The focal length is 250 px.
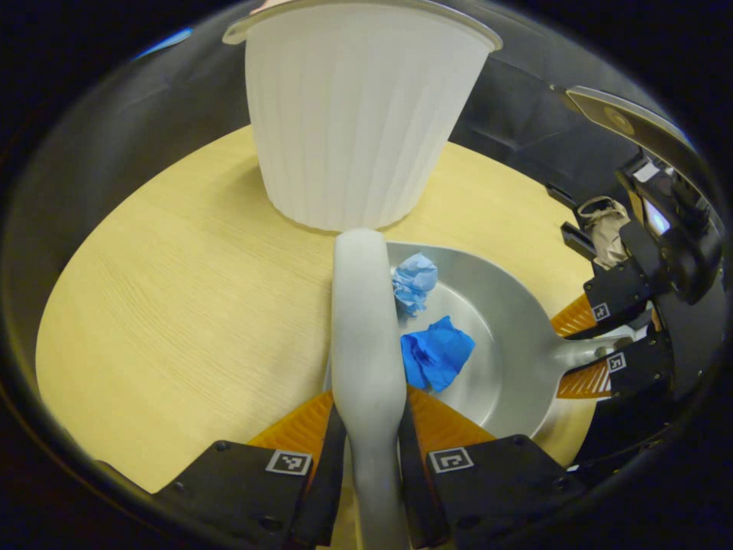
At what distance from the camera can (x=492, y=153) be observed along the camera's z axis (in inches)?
30.50

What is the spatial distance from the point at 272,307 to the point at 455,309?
19.8 centimetres

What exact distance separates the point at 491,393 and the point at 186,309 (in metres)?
0.350

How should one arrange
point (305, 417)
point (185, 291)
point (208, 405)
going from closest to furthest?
point (305, 417)
point (208, 405)
point (185, 291)

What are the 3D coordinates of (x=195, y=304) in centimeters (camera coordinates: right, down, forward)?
(-19.2, 3.7, 22.4)

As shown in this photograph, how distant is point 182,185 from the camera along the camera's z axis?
13.53 inches

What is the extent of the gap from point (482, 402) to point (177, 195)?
0.580 meters

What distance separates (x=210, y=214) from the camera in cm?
30.5

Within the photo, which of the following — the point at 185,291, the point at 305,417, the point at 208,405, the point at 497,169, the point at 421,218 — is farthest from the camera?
the point at 497,169

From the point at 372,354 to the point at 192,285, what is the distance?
0.241 meters

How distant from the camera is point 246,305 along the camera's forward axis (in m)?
0.234

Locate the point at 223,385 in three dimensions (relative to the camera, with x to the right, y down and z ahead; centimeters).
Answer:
(-13.7, 11.9, 18.2)

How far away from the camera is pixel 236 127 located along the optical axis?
1.501 feet

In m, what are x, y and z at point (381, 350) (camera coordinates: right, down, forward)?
(0.008, 0.046, 0.124)

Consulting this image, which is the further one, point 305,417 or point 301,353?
point 301,353

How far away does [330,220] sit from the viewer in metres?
0.276

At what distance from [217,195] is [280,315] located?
0.882 feet

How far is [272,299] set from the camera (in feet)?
0.794

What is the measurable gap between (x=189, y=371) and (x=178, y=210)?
295 millimetres

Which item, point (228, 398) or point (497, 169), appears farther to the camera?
point (497, 169)

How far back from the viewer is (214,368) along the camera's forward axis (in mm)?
189

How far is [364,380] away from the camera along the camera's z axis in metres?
0.114

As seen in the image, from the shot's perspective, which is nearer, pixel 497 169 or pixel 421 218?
pixel 421 218
